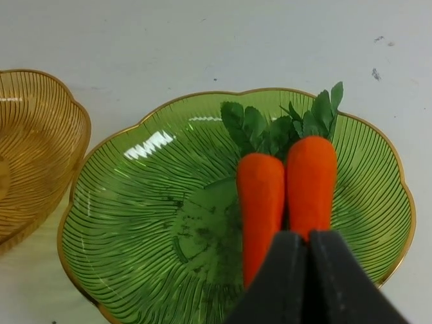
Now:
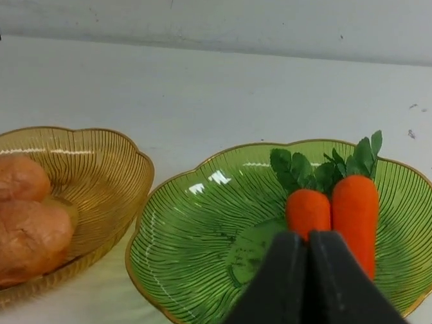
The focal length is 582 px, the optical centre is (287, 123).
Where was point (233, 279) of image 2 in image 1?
[179, 253]
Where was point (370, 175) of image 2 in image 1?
[329, 134]
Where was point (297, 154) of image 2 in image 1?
[250, 108]
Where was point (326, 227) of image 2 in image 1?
[280, 199]
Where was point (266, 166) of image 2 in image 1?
[217, 120]
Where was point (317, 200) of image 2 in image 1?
[270, 167]
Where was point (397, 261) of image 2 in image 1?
[354, 231]
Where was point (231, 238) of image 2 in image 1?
[178, 203]
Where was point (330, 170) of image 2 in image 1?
[285, 125]
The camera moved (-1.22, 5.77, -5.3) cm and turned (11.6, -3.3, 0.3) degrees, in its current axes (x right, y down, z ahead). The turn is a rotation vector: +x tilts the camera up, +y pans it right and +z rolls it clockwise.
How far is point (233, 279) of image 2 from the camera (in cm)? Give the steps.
Match in image 1: (179, 253)
Lens distortion: small
With the camera's turn undone = (179, 253) rotated by (-11.6, 3.3, -0.3) degrees = (208, 383)
Shift in y = 383 − 279 = 104 px
Pixels from centre = 383 − 123 = 260 px
Depth = (focal length × move down − pixels from centre × move ahead) ÷ shift = (582 × 5.77 − 260 × (-5.3)) ÷ 104 = (3358.14 − (-1378)) ÷ 104 = 4736.14 ÷ 104 = 45.5 cm
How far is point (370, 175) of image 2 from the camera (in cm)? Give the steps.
Match in image 1: (329, 134)
Lens distortion: small
With the camera's turn undone = (329, 134) rotated by (-11.6, 3.3, -0.3) degrees = (365, 254)
Shift in y = 254 − 175 = 79 px
Pixels from centre = 254 − 123 = 131 px
Depth = (focal length × move down − pixels from centre × move ahead) ÷ shift = (582 × 5.77 − 131 × (-5.3)) ÷ 79 = (3358.14 − (-694.3)) ÷ 79 = 4052.44 ÷ 79 = 51.3 cm
